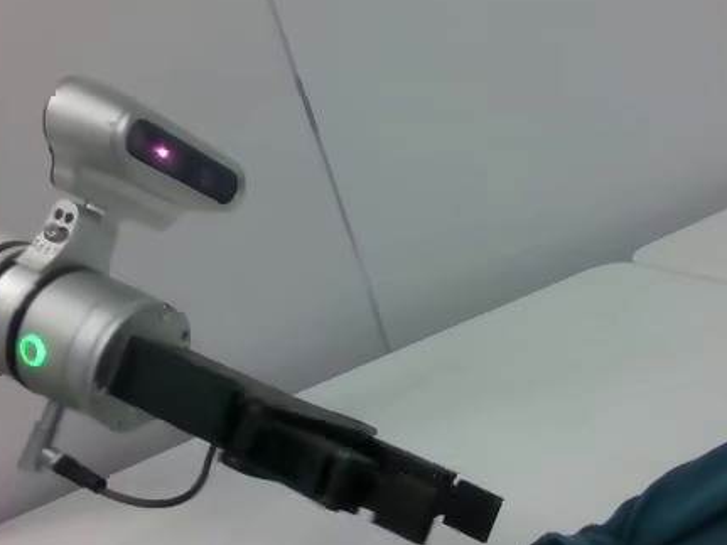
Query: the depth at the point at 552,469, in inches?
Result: 22 inches
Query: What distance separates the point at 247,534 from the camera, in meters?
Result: 0.60 meters
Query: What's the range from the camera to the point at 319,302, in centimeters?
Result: 84 centimeters
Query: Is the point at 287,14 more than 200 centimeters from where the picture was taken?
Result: no
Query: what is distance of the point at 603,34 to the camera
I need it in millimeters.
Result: 874 millimeters
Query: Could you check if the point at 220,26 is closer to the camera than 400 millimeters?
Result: no
